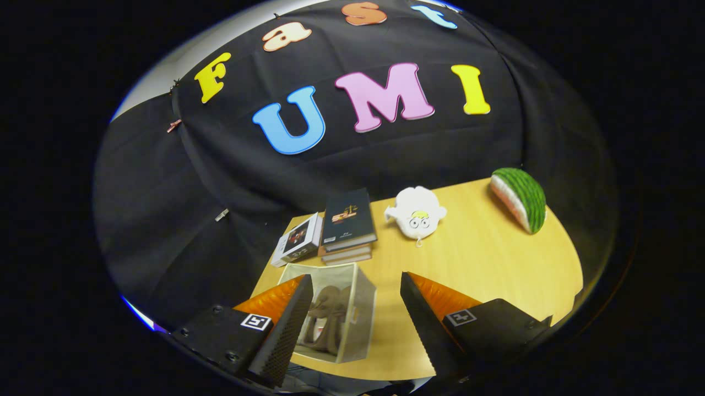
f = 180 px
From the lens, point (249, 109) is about 62 centimeters away.
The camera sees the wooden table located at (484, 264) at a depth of 38 centimeters.
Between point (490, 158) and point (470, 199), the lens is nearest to point (470, 199).
